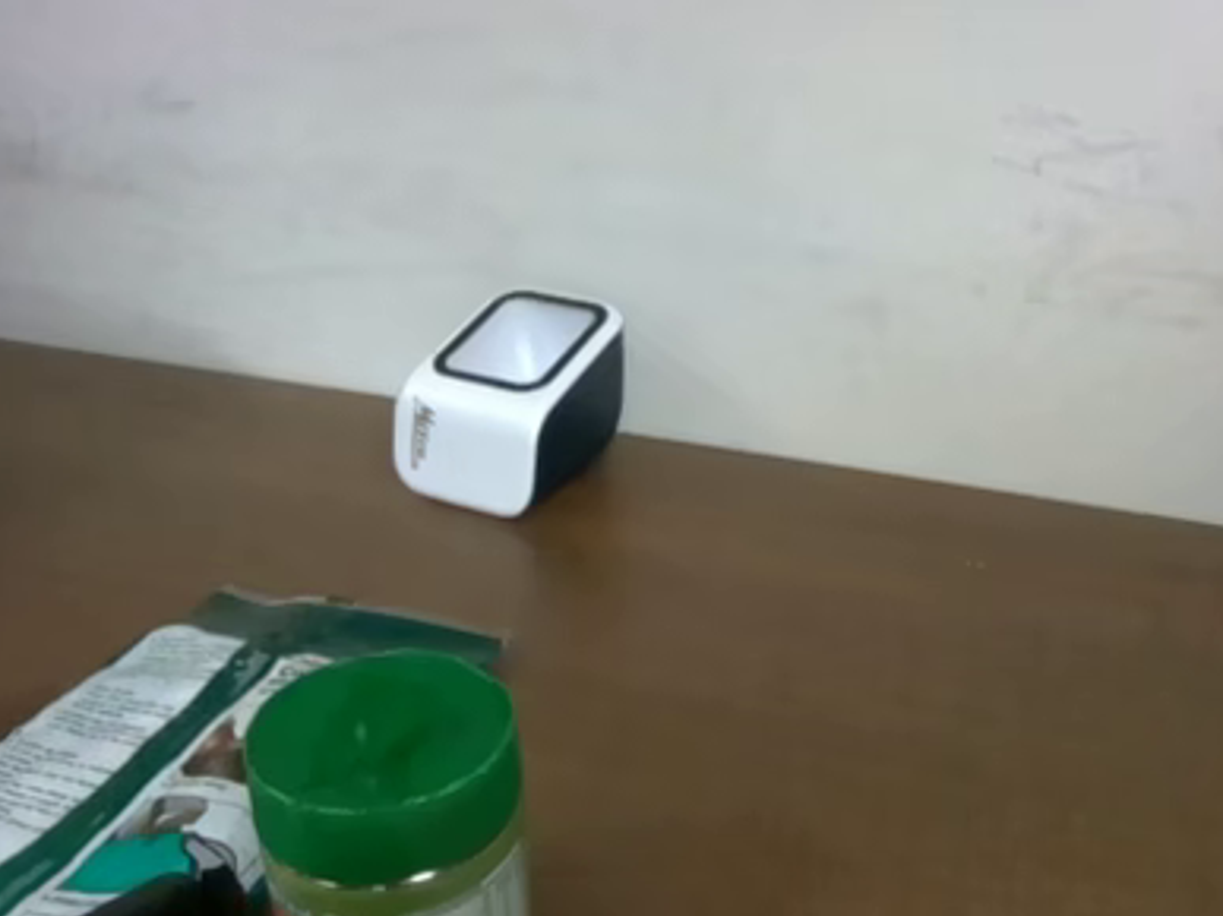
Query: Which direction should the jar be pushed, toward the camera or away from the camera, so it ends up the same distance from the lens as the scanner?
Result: away from the camera
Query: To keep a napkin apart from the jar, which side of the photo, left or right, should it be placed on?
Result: right
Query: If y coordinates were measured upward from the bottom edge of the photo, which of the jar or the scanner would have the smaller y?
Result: the jar
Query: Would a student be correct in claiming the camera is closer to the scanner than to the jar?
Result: no
